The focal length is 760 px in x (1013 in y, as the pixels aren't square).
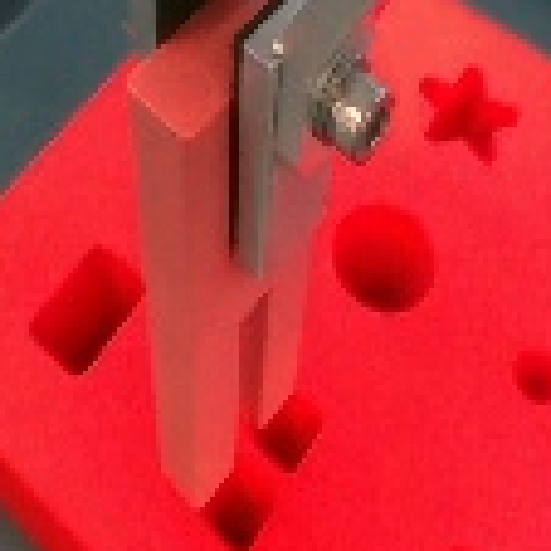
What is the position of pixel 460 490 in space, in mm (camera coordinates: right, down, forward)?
(54, 48, 229)

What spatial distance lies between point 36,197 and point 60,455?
0.08 meters

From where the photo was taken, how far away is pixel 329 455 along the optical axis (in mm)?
229

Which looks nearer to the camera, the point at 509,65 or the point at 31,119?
the point at 509,65

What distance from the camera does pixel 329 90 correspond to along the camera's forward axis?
0.11m

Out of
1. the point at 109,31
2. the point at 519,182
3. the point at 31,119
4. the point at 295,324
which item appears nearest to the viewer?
the point at 295,324

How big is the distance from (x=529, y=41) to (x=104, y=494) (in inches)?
11.47

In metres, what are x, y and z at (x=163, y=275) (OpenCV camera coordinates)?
(-0.022, 0.000, 0.144)

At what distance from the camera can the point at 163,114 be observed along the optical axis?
0.12 metres

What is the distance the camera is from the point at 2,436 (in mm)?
220

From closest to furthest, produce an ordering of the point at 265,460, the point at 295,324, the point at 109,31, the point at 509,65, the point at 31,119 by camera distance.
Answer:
1. the point at 295,324
2. the point at 265,460
3. the point at 509,65
4. the point at 31,119
5. the point at 109,31

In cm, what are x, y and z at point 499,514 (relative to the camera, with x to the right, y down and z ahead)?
(6.5, 5.3, 22.7)

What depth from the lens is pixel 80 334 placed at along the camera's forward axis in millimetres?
268

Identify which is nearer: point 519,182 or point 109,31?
point 519,182

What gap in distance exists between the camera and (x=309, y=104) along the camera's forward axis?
0.12m

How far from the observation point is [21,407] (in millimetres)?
225

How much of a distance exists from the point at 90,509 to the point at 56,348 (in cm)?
6.0

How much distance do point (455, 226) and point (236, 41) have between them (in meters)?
0.17

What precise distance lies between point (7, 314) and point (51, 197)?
39 millimetres

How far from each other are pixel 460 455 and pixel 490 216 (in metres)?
0.07

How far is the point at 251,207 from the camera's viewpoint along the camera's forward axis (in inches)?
5.32

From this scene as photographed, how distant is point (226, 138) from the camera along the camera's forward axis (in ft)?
0.41
